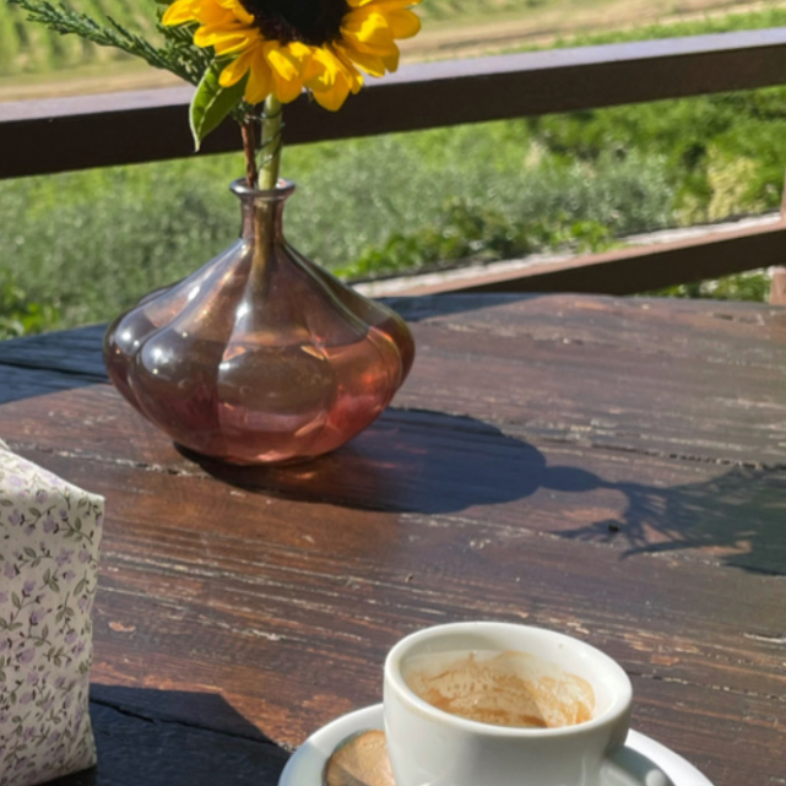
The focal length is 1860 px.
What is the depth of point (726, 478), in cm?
75.5
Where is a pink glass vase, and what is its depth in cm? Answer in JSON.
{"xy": [259, 350], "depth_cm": 74.6}
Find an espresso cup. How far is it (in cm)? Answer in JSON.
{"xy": [521, 755], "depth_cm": 45.3}
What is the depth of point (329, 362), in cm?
74.7
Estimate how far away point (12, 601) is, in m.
0.509
